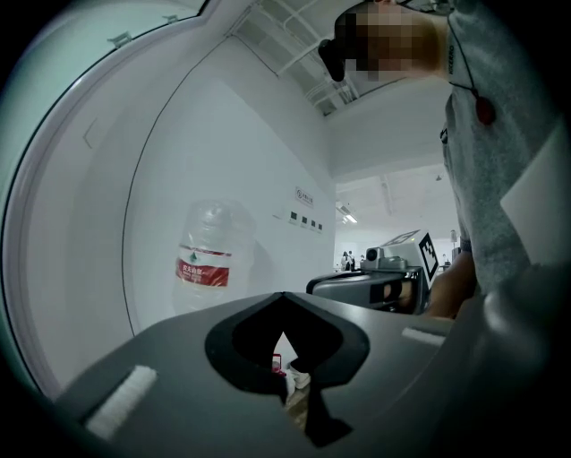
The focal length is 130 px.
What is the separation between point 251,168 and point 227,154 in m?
0.164

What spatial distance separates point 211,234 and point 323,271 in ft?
3.910

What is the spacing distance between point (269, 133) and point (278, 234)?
2.504 feet

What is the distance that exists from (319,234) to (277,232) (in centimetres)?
56.2

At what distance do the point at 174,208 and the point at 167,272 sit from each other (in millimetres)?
250

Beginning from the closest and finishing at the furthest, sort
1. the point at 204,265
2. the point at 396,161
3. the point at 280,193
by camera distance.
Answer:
the point at 204,265
the point at 280,193
the point at 396,161

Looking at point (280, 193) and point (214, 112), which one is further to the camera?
point (280, 193)

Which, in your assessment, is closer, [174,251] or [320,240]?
[174,251]

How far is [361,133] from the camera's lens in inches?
56.60

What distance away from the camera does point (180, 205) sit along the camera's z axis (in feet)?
1.524

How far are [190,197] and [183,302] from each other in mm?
410

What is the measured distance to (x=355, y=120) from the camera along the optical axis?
1487mm

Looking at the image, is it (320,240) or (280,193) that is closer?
(280,193)

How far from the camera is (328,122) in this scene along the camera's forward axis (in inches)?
70.64

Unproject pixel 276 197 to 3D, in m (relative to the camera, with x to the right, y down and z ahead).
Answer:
(-0.058, -0.213, 0.902)

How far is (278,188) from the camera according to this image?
0.920 metres

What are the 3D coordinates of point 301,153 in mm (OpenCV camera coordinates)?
(149, -714, 1180)

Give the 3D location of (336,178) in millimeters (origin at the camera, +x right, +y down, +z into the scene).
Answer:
(688, -671, 1683)

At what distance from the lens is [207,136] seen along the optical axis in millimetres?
549

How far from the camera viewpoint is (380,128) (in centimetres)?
126.0

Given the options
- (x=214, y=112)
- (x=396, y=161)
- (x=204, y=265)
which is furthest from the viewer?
(x=396, y=161)

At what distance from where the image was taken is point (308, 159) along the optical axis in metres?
1.264

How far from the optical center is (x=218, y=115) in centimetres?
58.9
